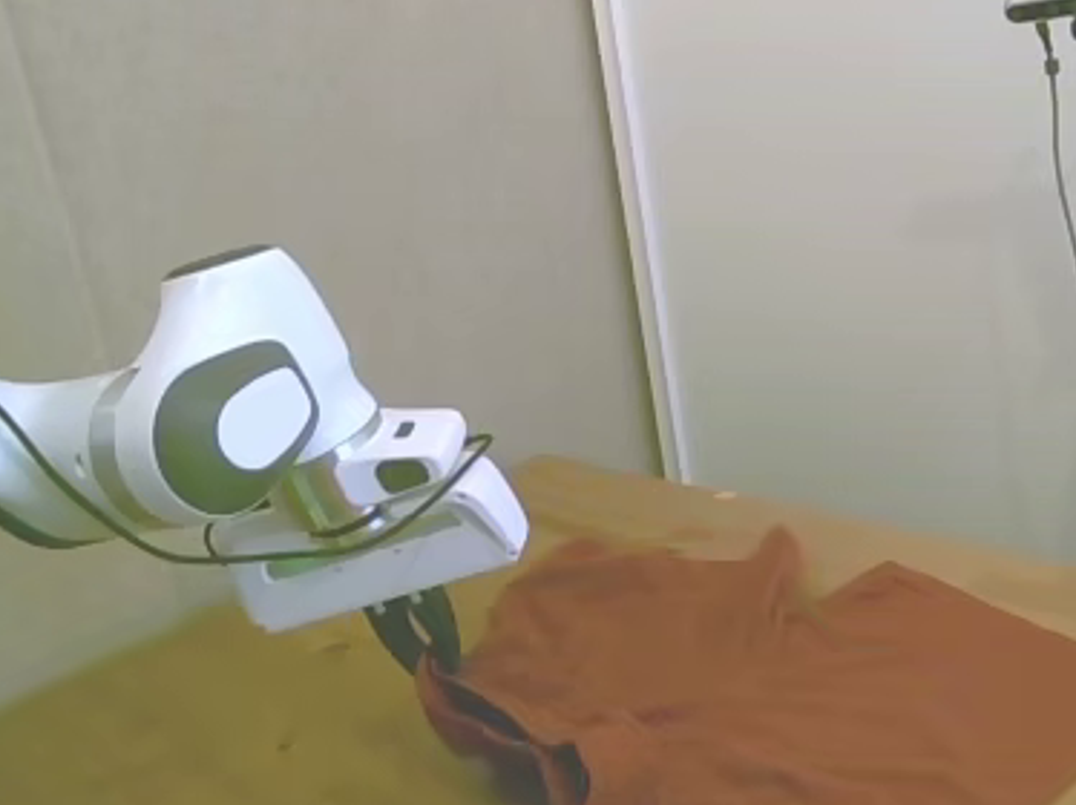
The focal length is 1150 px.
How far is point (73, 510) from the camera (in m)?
0.636
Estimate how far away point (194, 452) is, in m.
0.605
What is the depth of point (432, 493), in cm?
72.9
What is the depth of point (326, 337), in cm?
71.0
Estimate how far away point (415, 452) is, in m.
0.721
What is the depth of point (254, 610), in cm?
78.0
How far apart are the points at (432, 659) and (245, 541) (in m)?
0.150
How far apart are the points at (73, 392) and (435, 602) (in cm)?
26.6
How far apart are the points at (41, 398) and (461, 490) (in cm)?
24.4
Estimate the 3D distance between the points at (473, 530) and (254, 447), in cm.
16.5
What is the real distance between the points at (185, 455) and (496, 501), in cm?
20.3
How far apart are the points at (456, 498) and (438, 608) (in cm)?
10.3
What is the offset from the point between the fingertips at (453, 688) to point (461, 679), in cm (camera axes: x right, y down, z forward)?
0.8, -0.9, -0.8
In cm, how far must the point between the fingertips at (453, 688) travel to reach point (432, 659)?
3.7
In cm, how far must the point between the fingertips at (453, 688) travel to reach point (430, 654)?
4.2
